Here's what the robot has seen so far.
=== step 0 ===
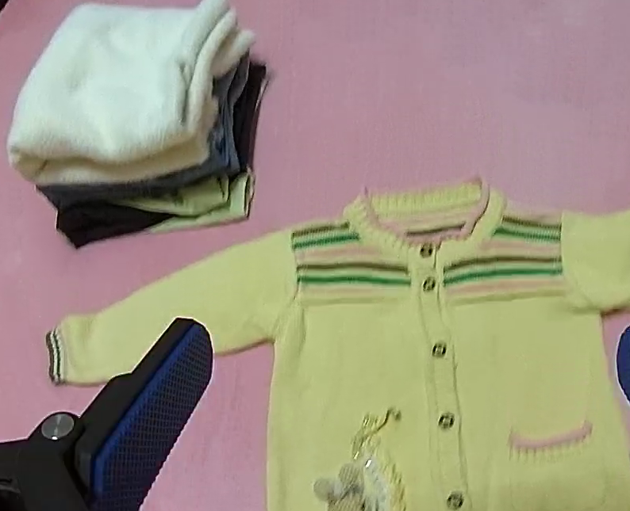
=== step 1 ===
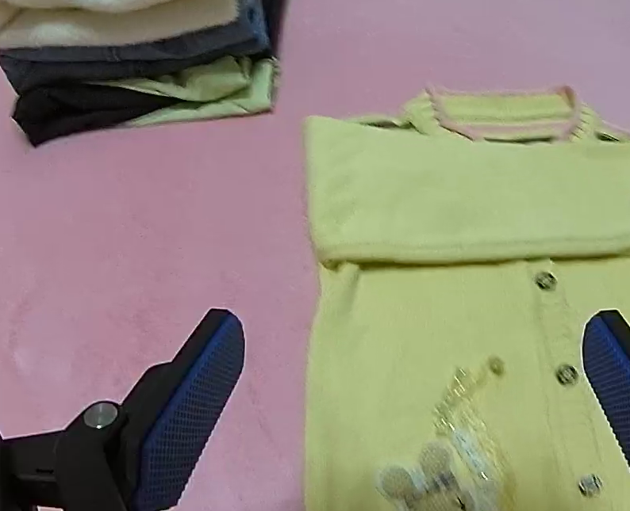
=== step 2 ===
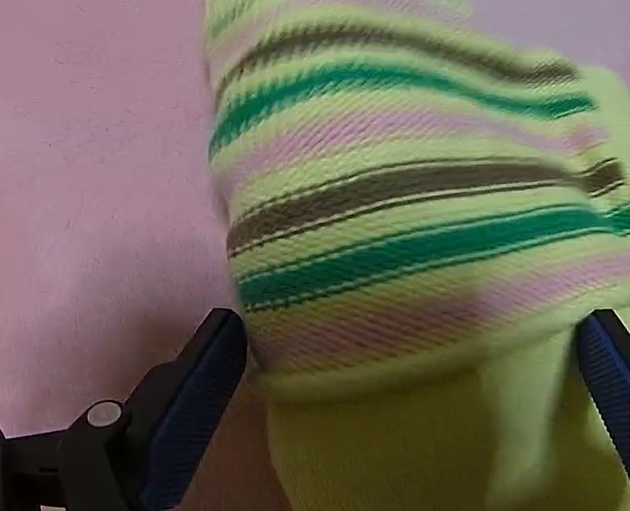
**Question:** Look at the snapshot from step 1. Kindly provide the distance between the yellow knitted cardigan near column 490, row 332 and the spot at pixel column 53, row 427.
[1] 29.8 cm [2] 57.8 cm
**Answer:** 1

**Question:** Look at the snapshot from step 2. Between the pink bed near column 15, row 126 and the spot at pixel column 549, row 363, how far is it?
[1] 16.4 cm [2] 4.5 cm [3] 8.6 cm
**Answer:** 1

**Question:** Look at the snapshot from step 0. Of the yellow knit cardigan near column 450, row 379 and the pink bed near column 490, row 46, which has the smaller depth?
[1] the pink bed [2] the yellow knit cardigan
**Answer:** 2

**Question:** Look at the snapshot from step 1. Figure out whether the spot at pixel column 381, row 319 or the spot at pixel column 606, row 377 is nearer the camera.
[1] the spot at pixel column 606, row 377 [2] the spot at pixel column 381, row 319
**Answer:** 1

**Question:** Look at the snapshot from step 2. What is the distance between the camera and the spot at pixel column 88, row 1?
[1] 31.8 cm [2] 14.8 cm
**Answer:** 2

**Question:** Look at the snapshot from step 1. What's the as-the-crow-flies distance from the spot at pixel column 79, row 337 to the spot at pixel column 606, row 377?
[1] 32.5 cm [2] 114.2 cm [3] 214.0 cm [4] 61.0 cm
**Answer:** 1

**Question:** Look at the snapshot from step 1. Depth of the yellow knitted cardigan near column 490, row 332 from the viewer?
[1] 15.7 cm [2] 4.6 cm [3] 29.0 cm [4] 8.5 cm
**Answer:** 3

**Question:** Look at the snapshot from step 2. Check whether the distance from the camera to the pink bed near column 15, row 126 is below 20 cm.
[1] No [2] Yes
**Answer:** 2

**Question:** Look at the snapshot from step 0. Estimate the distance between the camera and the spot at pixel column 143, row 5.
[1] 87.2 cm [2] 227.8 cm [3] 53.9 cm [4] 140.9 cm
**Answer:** 1

